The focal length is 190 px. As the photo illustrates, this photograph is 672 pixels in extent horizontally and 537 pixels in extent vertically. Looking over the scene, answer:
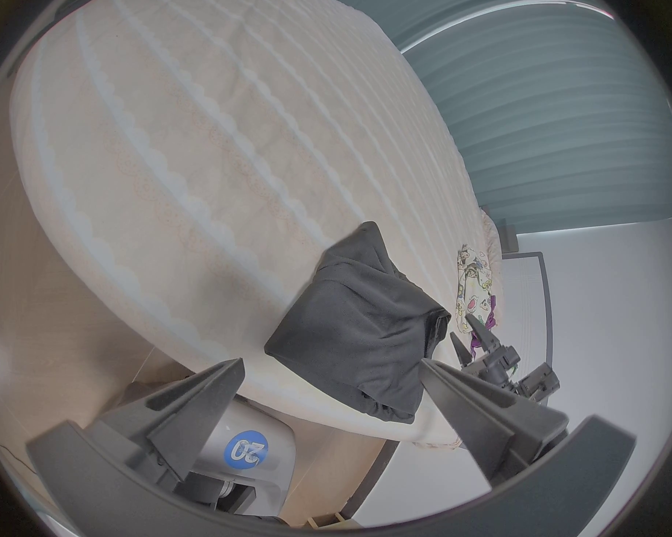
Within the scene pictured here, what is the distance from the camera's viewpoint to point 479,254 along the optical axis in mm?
603

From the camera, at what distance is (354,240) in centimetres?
21.2

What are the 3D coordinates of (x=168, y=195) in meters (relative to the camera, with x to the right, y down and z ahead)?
(-0.129, -0.057, 0.110)

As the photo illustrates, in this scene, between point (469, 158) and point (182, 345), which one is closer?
point (182, 345)

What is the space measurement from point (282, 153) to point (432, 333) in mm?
377

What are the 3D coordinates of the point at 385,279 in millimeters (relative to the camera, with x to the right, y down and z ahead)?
(59, 14, 223)

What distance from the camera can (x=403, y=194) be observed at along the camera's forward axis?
34.7 centimetres

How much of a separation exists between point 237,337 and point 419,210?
16.19 inches

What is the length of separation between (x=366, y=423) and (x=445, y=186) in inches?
27.52

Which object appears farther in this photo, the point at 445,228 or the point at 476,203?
the point at 476,203

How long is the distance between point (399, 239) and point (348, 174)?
141 mm

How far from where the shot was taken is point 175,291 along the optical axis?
0.366ft

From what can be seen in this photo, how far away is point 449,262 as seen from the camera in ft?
1.650

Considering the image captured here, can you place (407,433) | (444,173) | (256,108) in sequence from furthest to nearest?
(444,173) → (407,433) → (256,108)

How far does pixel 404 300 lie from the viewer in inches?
9.81

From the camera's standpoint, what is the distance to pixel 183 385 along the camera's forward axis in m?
0.050

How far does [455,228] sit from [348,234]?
1.813 ft

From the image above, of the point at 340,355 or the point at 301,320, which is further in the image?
the point at 340,355

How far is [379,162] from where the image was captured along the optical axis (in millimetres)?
304

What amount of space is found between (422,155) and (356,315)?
0.509 metres

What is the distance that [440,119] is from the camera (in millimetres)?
812

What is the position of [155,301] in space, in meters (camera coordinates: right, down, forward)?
(-0.130, 0.023, 0.102)

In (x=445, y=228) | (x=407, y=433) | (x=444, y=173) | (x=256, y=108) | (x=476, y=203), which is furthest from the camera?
(x=476, y=203)
